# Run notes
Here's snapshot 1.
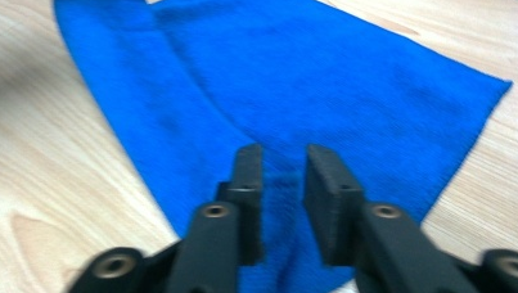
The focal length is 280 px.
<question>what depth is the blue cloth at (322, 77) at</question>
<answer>Roughly 8.1 in</answer>
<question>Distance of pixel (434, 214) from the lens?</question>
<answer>Roughly 5.8 in</answer>
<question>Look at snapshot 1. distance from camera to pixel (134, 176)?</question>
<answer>Roughly 7.0 in</answer>
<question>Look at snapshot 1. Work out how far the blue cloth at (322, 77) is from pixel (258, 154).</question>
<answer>Roughly 5.0 in</answer>
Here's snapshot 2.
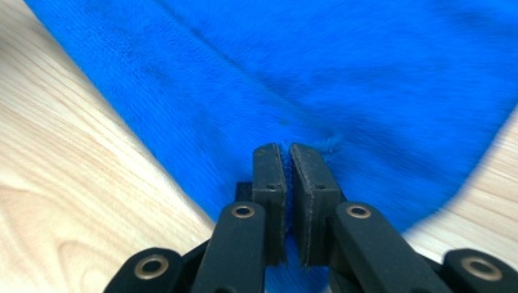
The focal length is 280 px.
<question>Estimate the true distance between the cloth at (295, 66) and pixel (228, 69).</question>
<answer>Roughly 1.5 in</answer>
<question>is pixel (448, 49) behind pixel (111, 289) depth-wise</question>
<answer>Yes</answer>
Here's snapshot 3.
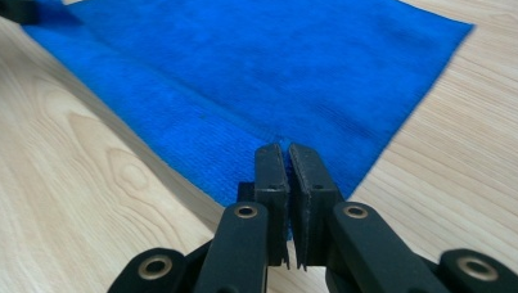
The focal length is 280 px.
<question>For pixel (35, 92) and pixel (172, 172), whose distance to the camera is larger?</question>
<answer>Pixel (35, 92)</answer>
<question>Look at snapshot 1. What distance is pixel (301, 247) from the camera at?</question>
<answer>Roughly 5.3 in</answer>
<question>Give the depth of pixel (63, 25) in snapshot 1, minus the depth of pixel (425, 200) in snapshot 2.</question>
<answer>6.0 in</answer>
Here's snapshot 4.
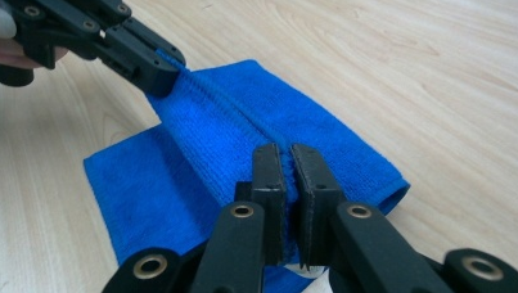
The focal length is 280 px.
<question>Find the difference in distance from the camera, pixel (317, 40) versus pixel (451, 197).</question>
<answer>Roughly 4.7 in</answer>
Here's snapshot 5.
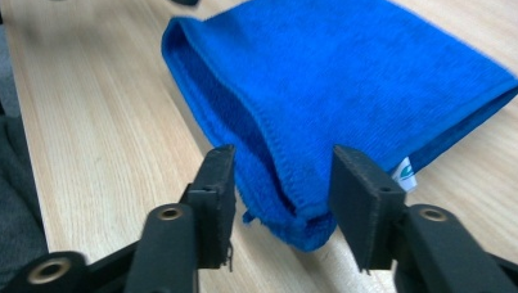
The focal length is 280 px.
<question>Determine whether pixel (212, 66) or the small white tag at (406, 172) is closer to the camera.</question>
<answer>The small white tag at (406, 172)</answer>
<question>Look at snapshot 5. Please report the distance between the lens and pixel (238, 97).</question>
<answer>Roughly 5.6 in</answer>
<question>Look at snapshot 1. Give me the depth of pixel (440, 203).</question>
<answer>Roughly 5.9 in</answer>
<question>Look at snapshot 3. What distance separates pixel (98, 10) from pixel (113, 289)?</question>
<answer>Roughly 12.7 in</answer>
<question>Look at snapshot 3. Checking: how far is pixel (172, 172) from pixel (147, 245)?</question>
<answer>Roughly 1.8 in</answer>
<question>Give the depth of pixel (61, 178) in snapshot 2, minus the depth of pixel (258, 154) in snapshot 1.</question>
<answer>2.0 in</answer>
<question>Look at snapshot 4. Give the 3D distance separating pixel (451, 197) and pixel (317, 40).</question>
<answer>Roughly 7.8 in</answer>
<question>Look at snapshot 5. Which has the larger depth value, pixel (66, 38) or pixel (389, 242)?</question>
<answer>Pixel (66, 38)</answer>
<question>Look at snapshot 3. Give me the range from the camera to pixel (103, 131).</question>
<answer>Roughly 8.1 in</answer>
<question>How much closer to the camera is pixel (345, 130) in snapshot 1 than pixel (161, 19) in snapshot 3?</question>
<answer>3.6 in</answer>
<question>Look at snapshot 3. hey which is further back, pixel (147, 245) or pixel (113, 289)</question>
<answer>Pixel (147, 245)</answer>
